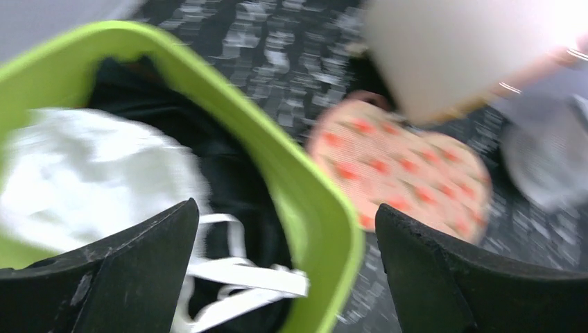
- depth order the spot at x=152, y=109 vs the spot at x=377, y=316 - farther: spot at x=377, y=316
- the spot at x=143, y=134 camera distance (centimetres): 24
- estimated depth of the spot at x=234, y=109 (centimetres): 31
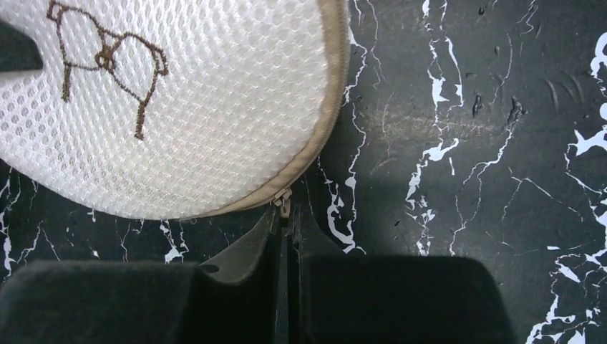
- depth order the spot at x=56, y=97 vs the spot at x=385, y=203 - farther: spot at x=385, y=203
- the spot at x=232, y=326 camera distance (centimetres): 5
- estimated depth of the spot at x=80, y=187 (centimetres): 14
